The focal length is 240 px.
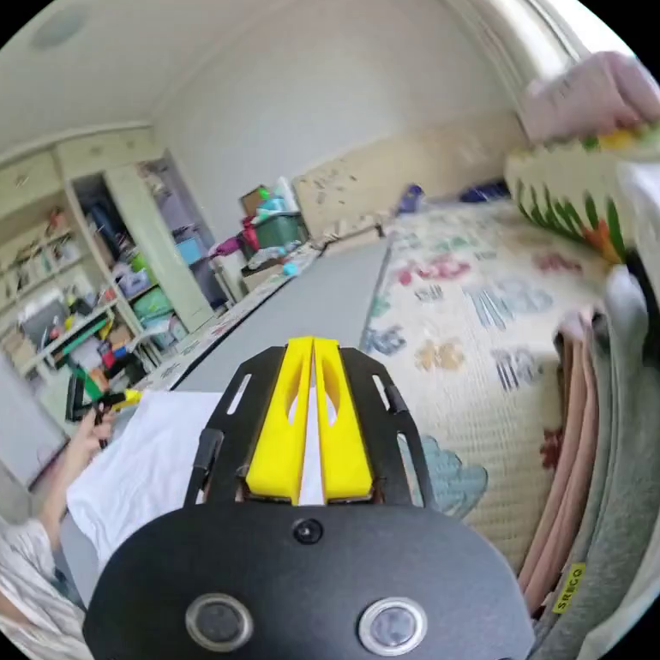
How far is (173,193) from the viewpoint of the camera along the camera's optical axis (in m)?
3.06

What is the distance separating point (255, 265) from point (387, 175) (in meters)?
1.75

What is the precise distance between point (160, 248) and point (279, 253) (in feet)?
6.27

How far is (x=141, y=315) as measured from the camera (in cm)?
259.1

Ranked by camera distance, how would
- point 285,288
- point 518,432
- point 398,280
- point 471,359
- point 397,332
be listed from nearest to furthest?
point 518,432
point 471,359
point 397,332
point 398,280
point 285,288

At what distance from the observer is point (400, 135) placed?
203.7 cm

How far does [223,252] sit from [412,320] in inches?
114.48

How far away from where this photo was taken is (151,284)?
2707 mm

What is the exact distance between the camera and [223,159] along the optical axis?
265.6cm

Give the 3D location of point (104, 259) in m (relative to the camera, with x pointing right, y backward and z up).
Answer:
(-2.835, -2.142, 0.963)

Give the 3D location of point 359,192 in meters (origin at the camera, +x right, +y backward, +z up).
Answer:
(0.347, -2.429, 1.514)

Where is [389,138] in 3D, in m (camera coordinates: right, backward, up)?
(0.673, -2.090, 2.041)

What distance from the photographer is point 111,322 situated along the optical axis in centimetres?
236.7

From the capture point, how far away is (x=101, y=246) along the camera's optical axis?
2095 millimetres

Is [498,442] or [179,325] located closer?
[498,442]

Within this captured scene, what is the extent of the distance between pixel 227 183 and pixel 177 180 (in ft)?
3.36

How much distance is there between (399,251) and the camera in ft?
3.64

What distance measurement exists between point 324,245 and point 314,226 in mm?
722

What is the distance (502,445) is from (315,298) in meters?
0.80

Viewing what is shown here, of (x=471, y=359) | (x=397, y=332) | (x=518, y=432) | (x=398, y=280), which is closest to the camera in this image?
(x=518, y=432)

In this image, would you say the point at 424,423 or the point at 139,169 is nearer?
the point at 424,423

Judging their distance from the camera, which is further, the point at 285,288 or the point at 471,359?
the point at 285,288

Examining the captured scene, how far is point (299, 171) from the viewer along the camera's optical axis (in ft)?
8.33
